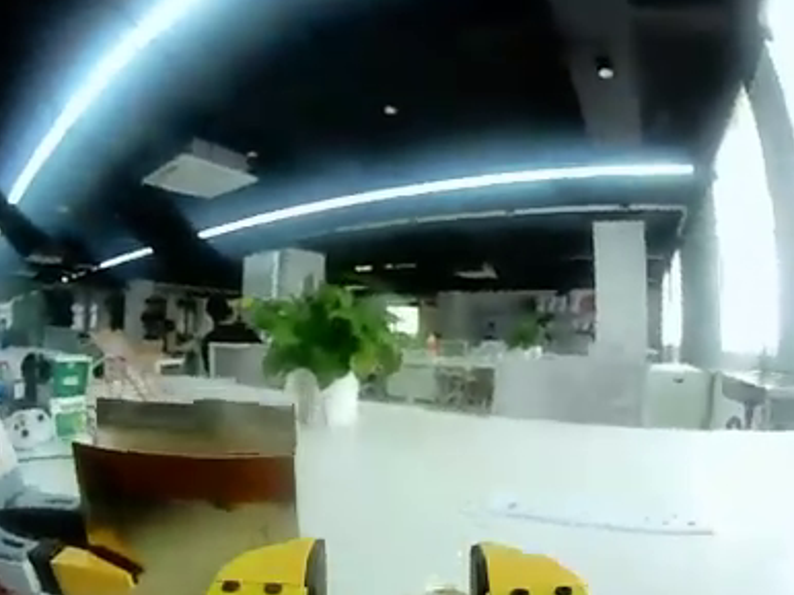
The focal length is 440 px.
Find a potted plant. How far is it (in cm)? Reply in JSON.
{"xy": [323, 344], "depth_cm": 90.6}
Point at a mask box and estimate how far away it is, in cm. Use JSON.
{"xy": [182, 519], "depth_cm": 18.3}
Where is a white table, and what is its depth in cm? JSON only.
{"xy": [720, 591], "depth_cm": 25.2}
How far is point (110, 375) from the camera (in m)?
1.182
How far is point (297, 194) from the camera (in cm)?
467.9
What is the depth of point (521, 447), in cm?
80.8
